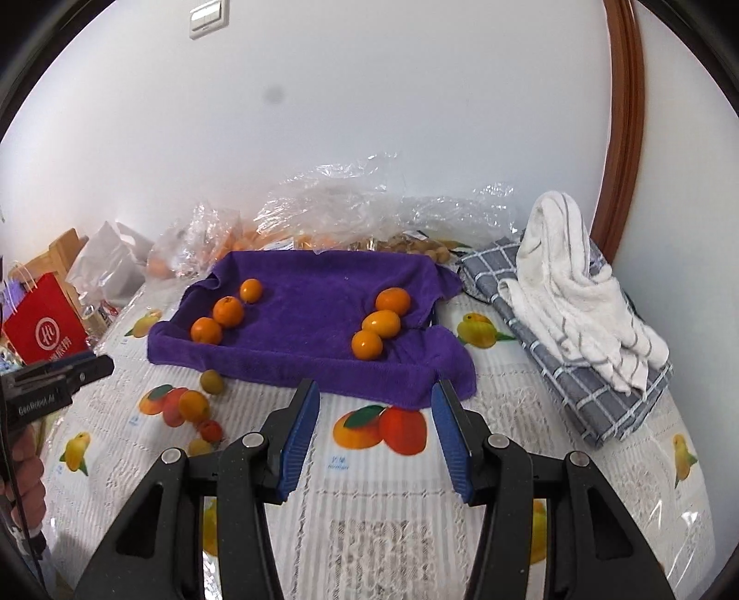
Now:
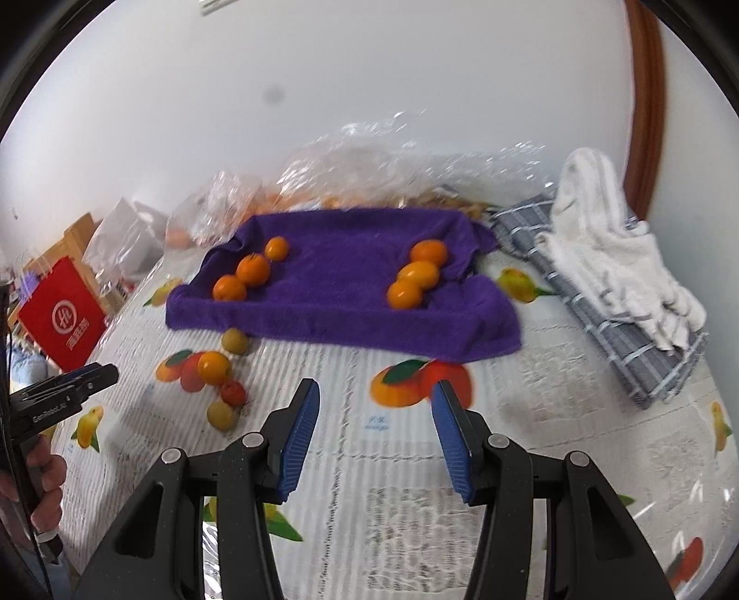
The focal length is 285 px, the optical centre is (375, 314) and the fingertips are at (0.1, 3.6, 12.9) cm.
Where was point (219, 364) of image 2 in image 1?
[198, 402]
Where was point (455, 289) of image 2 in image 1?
[415, 337]
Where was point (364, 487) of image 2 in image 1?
[327, 518]
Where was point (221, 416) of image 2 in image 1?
[201, 450]
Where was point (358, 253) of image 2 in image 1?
[327, 297]
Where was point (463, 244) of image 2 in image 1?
[426, 292]
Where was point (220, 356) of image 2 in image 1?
[198, 394]
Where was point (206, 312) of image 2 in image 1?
[185, 351]
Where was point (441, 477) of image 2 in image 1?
[395, 511]
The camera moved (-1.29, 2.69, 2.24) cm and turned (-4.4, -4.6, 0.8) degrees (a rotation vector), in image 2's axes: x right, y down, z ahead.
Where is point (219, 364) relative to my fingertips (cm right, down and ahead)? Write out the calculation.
In image 1: (198, 402)
Lens distortion: too large to triangulate
Estimated depth: about 22.4 cm
Right of the camera: about -13.9 cm
Down from the camera: about 4.5 cm
From the fingertips = (right, down, depth) - fingertips = (-13.9, 4.5, 22.4) - (0.1, 3.6, 12.9) = (-14.0, 0.9, 9.5) cm
If I closed now, would that point be between the fingertips? no
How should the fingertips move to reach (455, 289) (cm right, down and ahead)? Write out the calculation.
In image 1: (415, 337)
Lens distortion: small
Without the rotation = (415, 337) rotated by (4.4, 4.6, -0.8) degrees = (439, 315)
Disparity in y = 315 - 289 = 26 px
Pixels from centre = 315 - 314 = 1 px
Depth = (focal length * move down - pixels from centre * move ahead) / disparity = (285 * 2.69 - 1 * 2.24) / 26 = (766.65 - 2.24) / 26 = 764.41 / 26 = 29.4 cm
Right of the camera = (x - centre x) * depth / focal length = (455 - 375) * 29.4 / 285 = 8.3 cm
Down from the camera = (y - centre y) * depth / focal length = (289 - 314) * 29.4 / 285 = -2.6 cm
From the fingertips = (right, down, depth) - fingertips = (8.3, -2.6, 29.4) - (0.1, 3.6, 12.9) = (8.2, -6.2, 16.5) cm
If I closed now, would that point be between the fingertips? no
